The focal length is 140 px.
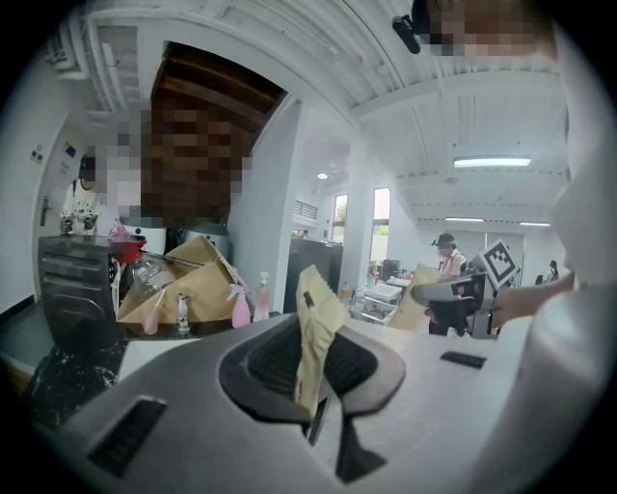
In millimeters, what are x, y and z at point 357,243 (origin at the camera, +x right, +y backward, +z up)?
(551, -1568, 7)

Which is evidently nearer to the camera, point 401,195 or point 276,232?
point 276,232

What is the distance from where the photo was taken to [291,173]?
43.32 inches

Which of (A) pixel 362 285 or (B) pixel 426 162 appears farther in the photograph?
(B) pixel 426 162

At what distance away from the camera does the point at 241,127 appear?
1.37m

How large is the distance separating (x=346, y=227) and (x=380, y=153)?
1.53 m

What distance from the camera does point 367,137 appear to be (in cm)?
161.0

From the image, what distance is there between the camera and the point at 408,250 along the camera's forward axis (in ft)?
15.72

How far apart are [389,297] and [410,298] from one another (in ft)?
5.40

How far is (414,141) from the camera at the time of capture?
1.63 metres

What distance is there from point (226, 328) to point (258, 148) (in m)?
2.17

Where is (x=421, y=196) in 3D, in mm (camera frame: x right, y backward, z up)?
(3095, -3250, 1302)

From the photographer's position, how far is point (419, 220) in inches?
190.13

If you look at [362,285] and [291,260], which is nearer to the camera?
[291,260]

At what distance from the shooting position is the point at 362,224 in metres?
1.54

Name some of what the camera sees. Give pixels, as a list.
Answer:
- packet (314, 322)

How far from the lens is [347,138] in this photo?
1.57 m

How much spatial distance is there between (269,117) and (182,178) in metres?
1.38
